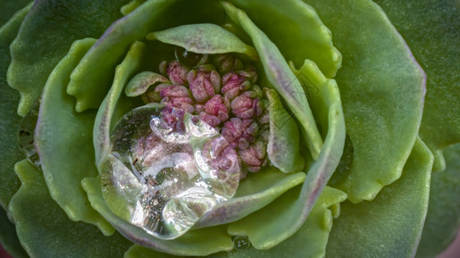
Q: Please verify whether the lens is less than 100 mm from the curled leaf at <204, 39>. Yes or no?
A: yes
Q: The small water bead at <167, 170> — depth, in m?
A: 0.050 m
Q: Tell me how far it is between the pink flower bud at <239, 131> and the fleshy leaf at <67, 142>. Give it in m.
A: 0.010 m
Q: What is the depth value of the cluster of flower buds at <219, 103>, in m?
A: 0.051 m
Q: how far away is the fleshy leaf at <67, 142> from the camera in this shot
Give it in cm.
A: 5.0 cm
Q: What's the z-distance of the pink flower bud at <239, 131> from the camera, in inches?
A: 2.0 in
